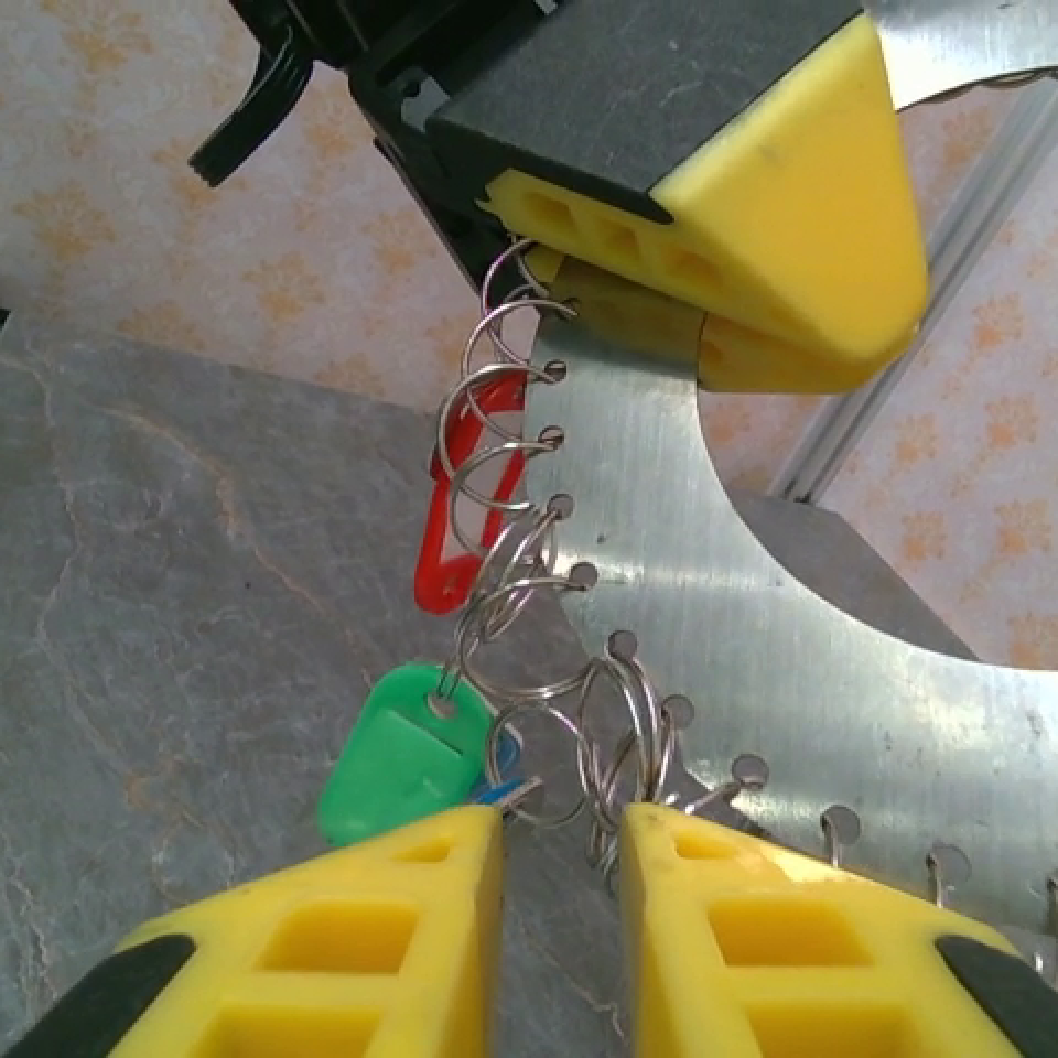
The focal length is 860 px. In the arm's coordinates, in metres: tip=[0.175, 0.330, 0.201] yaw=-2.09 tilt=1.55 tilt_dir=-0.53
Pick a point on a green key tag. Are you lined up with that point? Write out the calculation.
Green key tag: pixel (411, 761)
Spot straight below the gripper: below the image
Error right in the image: about -0.013 m
Error up in the image: about 0.035 m
Image right, in the arm's axes = (cos(yaw), sin(yaw)) = (cos(-2.09), sin(-2.09)) = (-0.496, -0.868)
Image up, in the arm's axes = (-sin(yaw), cos(yaw)) = (0.868, -0.496)
Move = error right * image right + error up * image up = -0.013 * (-0.496, -0.868) + 0.035 * (0.868, -0.496) = (0.037, -0.006) m
Goal = tip + move = (0.175, 0.330) + (0.037, -0.006) = (0.212, 0.324) m
Length of the move = sqrt(0.037^2 + (-0.006)^2) = 0.037 m
Lined up (within 0.02 m)? 0.037 >= 0.02, so no
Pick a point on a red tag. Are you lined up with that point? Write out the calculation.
Red tag: pixel (503, 397)
Spot straight below the gripper: below the image
Error right in the image: about -0.020 m
Error up in the image: about 0.062 m
Image right, in the arm's axes = (cos(yaw), sin(yaw)) = (cos(-2.09), sin(-2.09)) = (-0.496, -0.868)
Image up, in the arm's axes = (-sin(yaw), cos(yaw)) = (0.868, -0.496)
Move = error right * image right + error up * image up = -0.020 * (-0.496, -0.868) + 0.062 * (0.868, -0.496) = (0.064, -0.013) m
Goal = tip + move = (0.175, 0.330) + (0.064, -0.013) = (0.239, 0.317) m
Length of the move = sqrt(0.064^2 + (-0.013)^2) = 0.065 m
Lined up (within 0.02 m)? 0.065 >= 0.02, so no
